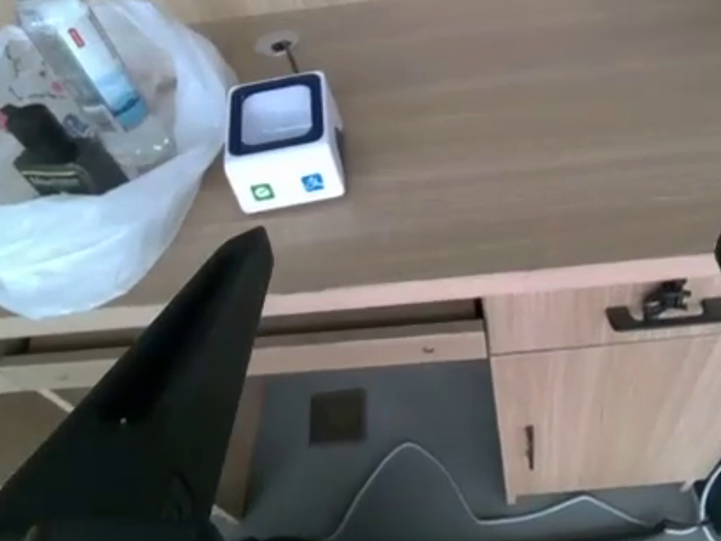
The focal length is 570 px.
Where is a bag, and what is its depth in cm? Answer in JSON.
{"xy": [61, 248], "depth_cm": 43.8}
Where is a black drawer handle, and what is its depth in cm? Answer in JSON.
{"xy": [667, 299], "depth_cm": 52.0}
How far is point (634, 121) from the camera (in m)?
0.559
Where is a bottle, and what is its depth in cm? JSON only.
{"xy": [58, 21], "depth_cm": 48.2}
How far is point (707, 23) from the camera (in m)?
0.652
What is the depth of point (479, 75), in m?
0.638
